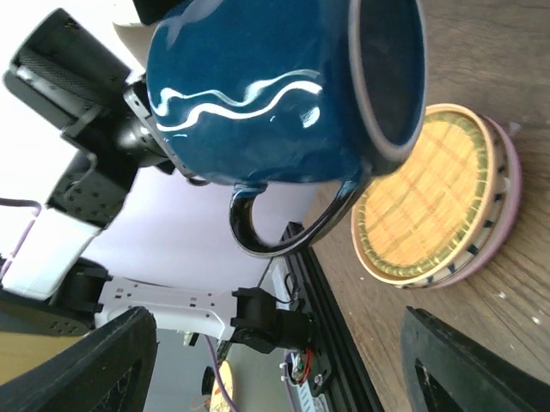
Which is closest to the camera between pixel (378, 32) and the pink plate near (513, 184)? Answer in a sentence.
Looking at pixel (378, 32) and the pink plate near (513, 184), what sits nearer the lens is pixel (378, 32).
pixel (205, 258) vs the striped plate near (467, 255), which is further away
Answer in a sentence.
Between pixel (205, 258) and the striped plate near (467, 255), the greater distance from the camera belongs to pixel (205, 258).
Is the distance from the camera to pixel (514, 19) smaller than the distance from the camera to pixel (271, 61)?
No.
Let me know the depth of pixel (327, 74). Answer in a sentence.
From the viewpoint of this photo, pixel (327, 74) is 0.092 meters away.
